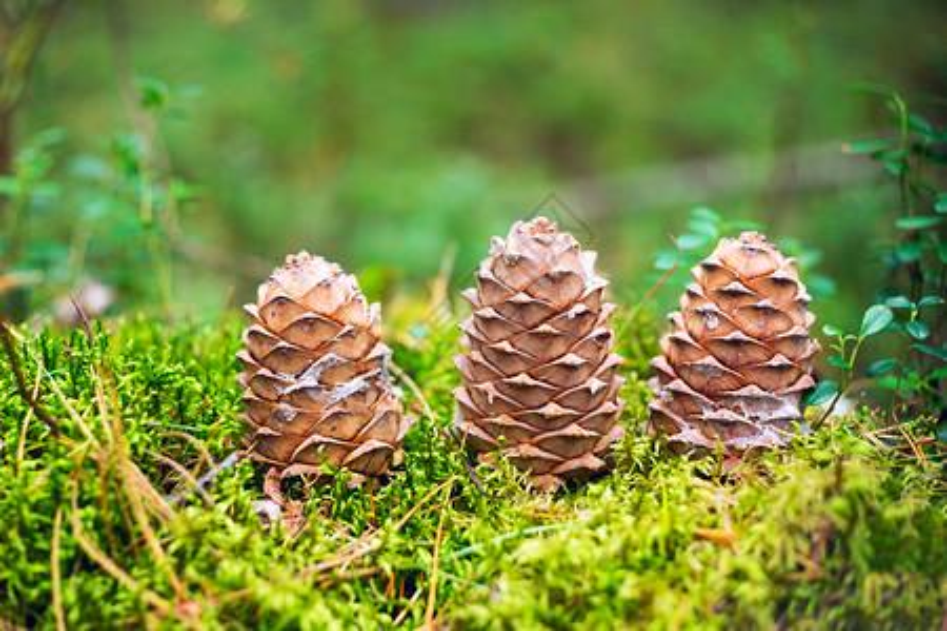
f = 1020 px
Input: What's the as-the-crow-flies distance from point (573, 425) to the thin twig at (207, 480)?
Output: 10.8 centimetres or so.
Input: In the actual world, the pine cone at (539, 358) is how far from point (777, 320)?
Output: It comes to 7.3 centimetres.
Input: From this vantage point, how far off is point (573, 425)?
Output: It's about 30.9 centimetres away.
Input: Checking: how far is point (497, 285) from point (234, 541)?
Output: Estimated: 10.6 centimetres.
